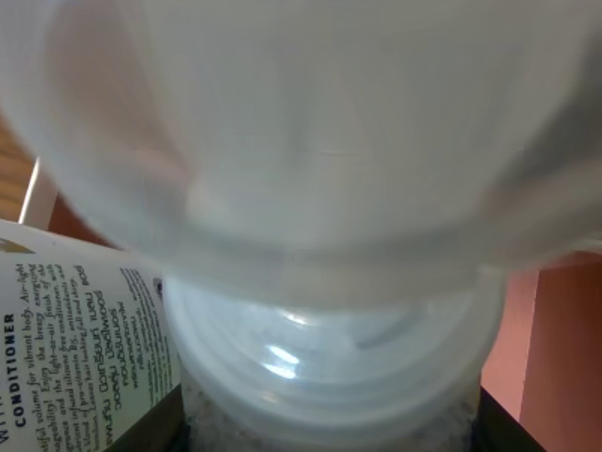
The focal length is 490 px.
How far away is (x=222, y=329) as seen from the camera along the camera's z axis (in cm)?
7.6

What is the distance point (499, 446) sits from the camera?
64 millimetres

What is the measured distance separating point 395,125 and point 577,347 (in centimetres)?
11.3

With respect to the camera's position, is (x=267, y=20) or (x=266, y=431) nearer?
(x=266, y=431)

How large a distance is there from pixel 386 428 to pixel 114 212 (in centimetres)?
15.7

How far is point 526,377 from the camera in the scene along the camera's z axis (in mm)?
212

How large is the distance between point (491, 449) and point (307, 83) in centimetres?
18.1

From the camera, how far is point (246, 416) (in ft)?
0.23

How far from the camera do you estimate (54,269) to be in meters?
0.10

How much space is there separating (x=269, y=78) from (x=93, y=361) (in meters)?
0.15

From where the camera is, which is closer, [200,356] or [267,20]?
[200,356]

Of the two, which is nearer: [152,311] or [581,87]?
[152,311]

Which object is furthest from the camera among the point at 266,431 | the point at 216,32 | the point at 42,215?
the point at 216,32

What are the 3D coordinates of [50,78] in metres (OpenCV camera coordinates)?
(-0.110, -0.065, 0.219)

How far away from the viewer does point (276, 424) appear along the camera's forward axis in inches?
2.73

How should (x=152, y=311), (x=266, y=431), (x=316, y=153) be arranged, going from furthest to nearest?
1. (x=316, y=153)
2. (x=152, y=311)
3. (x=266, y=431)

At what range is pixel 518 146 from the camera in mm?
216

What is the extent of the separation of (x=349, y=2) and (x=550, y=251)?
146mm

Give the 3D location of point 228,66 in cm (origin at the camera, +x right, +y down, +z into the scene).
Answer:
(-3.2, -7.2, 22.1)

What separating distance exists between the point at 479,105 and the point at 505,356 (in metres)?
0.12

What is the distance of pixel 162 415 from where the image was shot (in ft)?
0.25

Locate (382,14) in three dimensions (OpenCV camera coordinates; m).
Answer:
(0.039, -0.101, 0.229)

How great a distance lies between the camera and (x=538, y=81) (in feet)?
0.74
